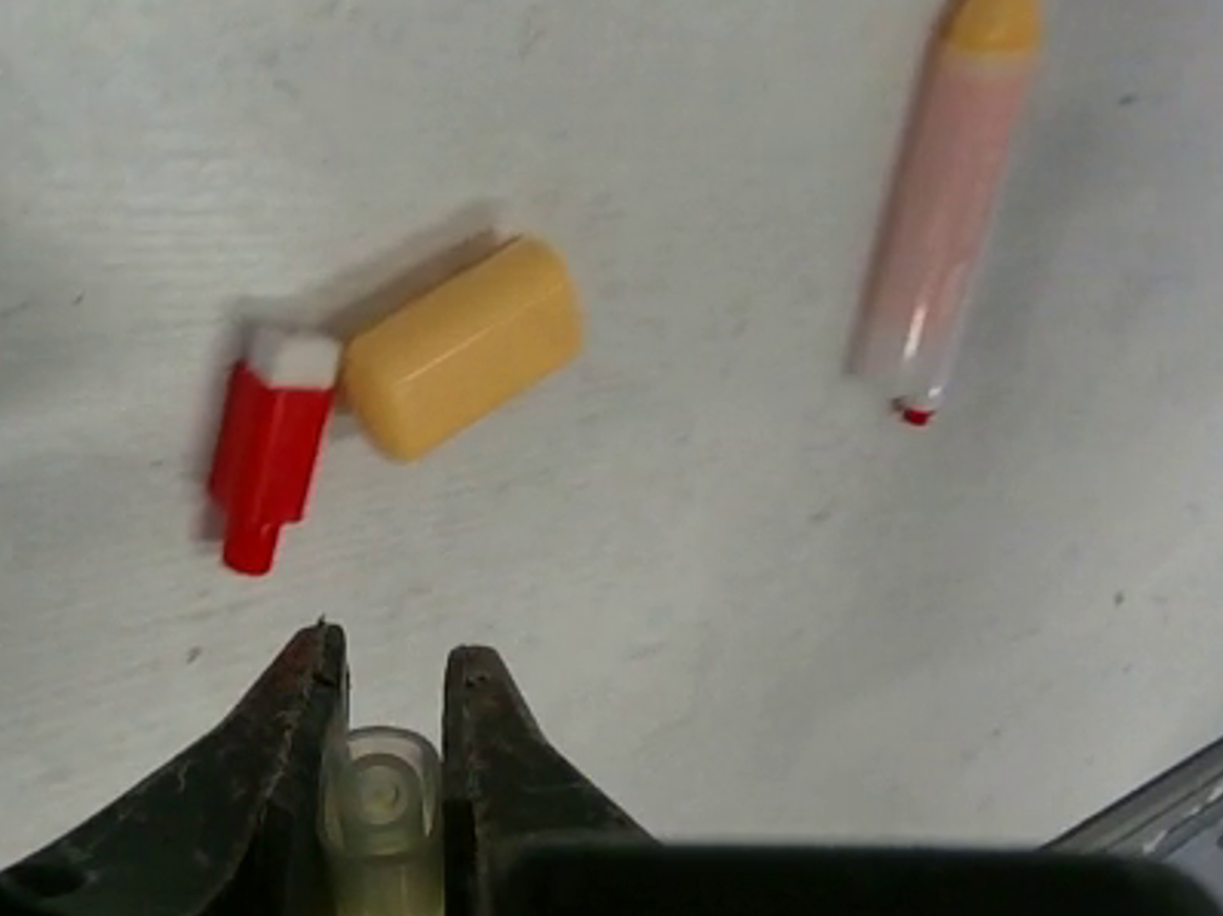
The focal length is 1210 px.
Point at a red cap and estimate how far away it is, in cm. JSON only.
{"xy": [280, 384], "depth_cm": 18.3}
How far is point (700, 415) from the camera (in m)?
0.263
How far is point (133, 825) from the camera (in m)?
0.088
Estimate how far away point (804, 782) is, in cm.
38.5
